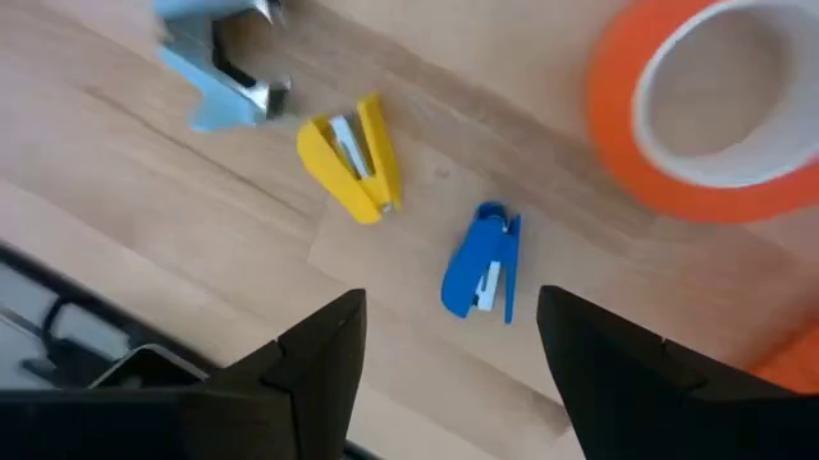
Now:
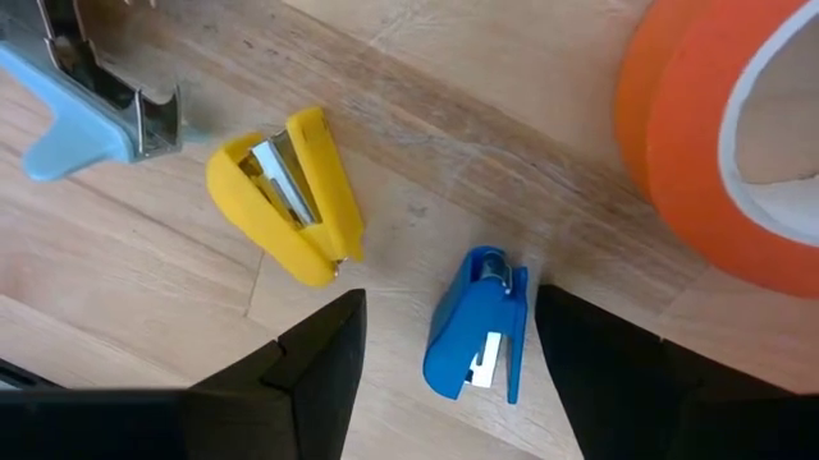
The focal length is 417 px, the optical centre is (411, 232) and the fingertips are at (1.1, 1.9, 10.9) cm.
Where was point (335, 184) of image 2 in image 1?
[386, 148]
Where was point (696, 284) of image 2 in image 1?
[649, 233]
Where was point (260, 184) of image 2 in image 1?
[334, 147]
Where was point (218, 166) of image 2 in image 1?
[307, 132]
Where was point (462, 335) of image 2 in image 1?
[470, 263]
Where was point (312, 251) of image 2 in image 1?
[367, 196]
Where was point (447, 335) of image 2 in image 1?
[459, 263]
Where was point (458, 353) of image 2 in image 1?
[467, 280]
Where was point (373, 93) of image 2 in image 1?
[414, 88]
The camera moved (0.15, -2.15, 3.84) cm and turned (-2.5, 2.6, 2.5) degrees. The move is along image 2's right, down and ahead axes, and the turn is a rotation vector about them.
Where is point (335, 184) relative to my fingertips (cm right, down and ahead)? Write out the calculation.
Match in image 1: (386, 148)
Lens distortion: small
Without the rotation = (386, 148) rotated by (2.5, -2.6, -2.5) degrees = (363, 130)
Disparity in y = 130 - 184 = -54 px
Pixels from centre = 130 - 232 = -102 px
Depth = (focal length * move down - pixels from centre * move ahead) / disparity = (417 * (-2.15) - (-102) * 3.84) / (-54) = (-896.55 - (-391.68)) / (-54) = -504.87 / (-54) = 9.3 cm
Right of the camera = (x - centre x) * depth / focal length = (335 - 411) * 9.3 / 417 = -1.7 cm
Down from the camera = (y - centre y) * depth / focal length = (184 - 232) * 9.3 / 417 = -1.1 cm
From the fingertips = (right, down, depth) - fingertips = (-1.7, -1.1, 9.3) - (1.1, 1.9, 10.9) = (-2.8, -3.0, -1.6) cm
Is that point where the fingertips would close? no
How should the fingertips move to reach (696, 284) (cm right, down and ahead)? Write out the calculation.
Match in image 1: (649, 233)
Lens distortion: small
Without the rotation = (649, 233) rotated by (2.5, -2.6, -2.5) degrees = (624, 205)
Disparity in y = 205 - 284 = -79 px
Pixels from centre = 205 - 232 = -27 px
Depth = (focal length * move down - pixels from centre * move ahead) / disparity = (417 * (-2.15) - (-27) * 3.84) / (-79) = (-896.55 - (-103.68)) / (-79) = -792.87 / (-79) = 10.0 cm
Right of the camera = (x - centre x) * depth / focal length = (696 - 411) * 10.0 / 417 = 6.8 cm
Down from the camera = (y - centre y) * depth / focal length = (284 - 232) * 10.0 / 417 = 1.2 cm
From the fingertips = (right, down, depth) - fingertips = (6.8, 1.2, 10.0) - (1.1, 1.9, 10.9) = (5.7, -0.7, -0.9) cm
Is that point where the fingertips would close? no
